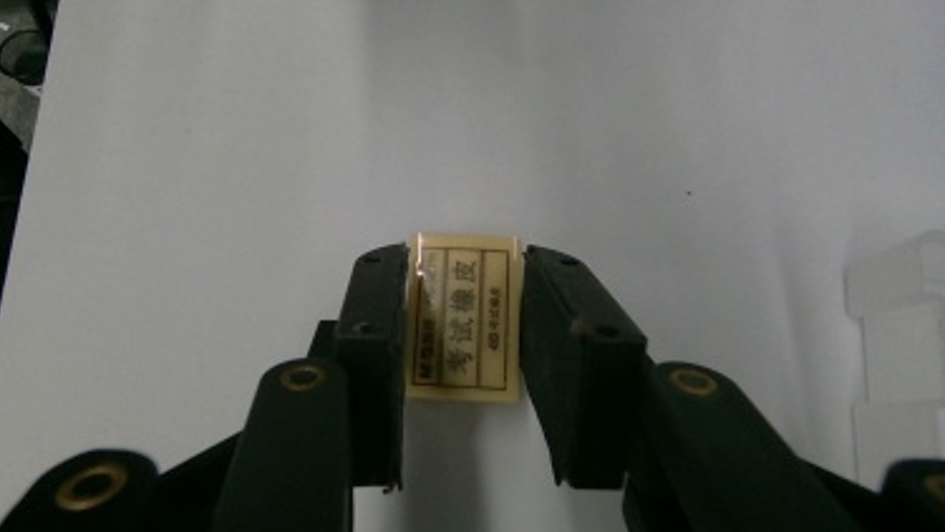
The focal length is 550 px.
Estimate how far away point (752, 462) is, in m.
0.055
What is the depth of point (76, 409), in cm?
12.0
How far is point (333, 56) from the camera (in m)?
0.143
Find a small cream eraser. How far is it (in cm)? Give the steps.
Pixel: (464, 281)
Edges: (461, 398), (465, 234)
Size in pixels = √((465 - 461)² + (398 - 234)²) = 164 px
True size ≈ 2.9 cm
Depth = focal length · true size / size in pixels = 550 · 2.9 / 164 = 9.7 cm
